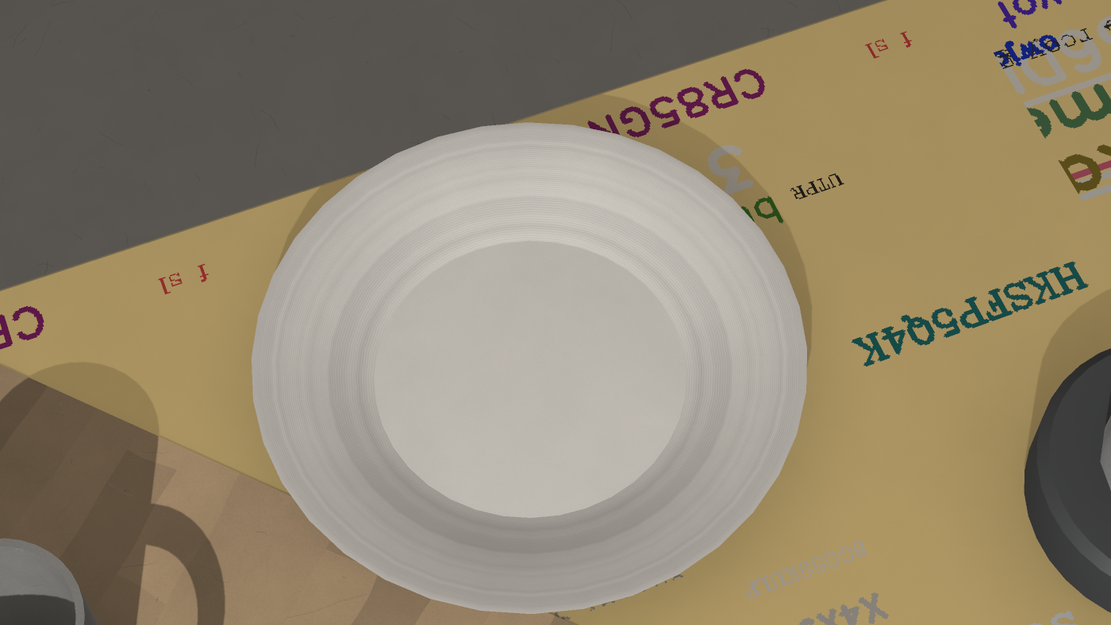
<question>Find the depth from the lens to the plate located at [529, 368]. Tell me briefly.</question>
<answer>It's 878mm away.</answer>
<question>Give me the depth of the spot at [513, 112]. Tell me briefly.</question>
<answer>It's roughly 1969mm from the lens.</answer>
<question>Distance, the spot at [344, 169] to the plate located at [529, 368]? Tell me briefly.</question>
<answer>Best guess: 1088mm.</answer>
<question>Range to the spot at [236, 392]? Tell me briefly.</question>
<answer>Looks like 879mm.</answer>
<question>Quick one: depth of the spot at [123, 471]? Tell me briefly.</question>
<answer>Roughly 861mm from the viewpoint.</answer>
